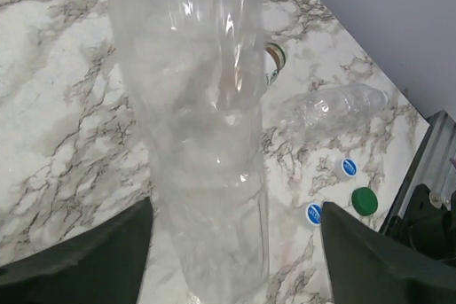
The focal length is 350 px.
Question: If your backpack had only a little room left, which would be easier to squeeze in: the cap at pixel [365, 198] or the bottle at pixel [325, 113]?
Answer: The cap

Question: If someone wrote a plus sign in front of their answer for the length of the bottle at pixel [325, 113] minus the length of the cap at pixel [365, 198], did they err?
Answer: No

Question: Which is safer from a crop that removes the bottom part of the photo, the cap at pixel [365, 198] or the bottle at pixel [325, 113]?
Answer: The bottle

Question: Suppose a camera move to centre the cap at pixel [365, 198] is too small. Which side of centre will the cap at pixel [365, 198] still be on, left or right?
Answer: Right

